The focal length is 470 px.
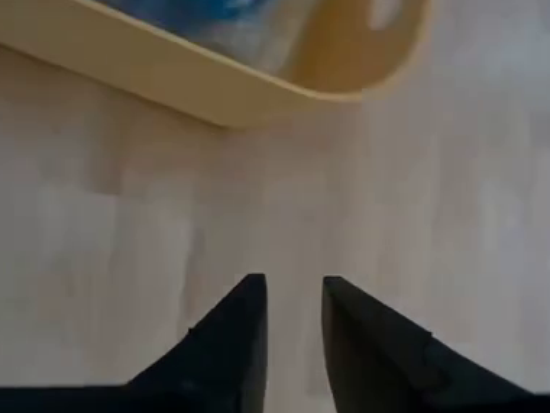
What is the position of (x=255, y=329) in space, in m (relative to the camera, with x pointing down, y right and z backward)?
(0.020, -0.003, -0.076)

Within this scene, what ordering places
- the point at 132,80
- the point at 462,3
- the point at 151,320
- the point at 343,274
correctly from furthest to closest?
the point at 462,3 > the point at 343,274 > the point at 151,320 > the point at 132,80

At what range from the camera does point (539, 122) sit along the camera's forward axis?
0.390m

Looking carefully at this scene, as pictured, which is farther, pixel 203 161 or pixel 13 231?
pixel 203 161

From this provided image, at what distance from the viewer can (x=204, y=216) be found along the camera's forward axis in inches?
11.13

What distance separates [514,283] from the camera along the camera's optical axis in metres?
0.367

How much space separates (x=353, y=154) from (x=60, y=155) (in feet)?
0.613

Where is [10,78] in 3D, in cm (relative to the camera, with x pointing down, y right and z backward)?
(-7.0, -14.5, -24.9)

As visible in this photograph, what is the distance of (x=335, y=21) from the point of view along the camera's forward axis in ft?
1.002

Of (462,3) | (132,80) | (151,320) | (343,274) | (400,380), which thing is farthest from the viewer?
(462,3)

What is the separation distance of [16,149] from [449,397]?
25.6 centimetres

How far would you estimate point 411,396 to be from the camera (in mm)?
61

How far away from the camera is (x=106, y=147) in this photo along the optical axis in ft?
0.869

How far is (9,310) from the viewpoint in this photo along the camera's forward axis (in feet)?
0.785

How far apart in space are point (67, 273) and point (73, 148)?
0.070 meters

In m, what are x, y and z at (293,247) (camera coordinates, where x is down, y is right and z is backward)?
(0.026, 0.011, -0.302)

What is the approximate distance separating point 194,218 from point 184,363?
0.221 meters

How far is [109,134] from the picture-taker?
0.266 meters

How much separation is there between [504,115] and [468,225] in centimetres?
9.6

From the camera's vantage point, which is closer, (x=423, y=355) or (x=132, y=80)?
(x=423, y=355)

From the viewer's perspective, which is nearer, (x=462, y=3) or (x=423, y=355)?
(x=423, y=355)

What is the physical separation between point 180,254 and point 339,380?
196 millimetres

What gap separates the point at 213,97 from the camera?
0.228 meters
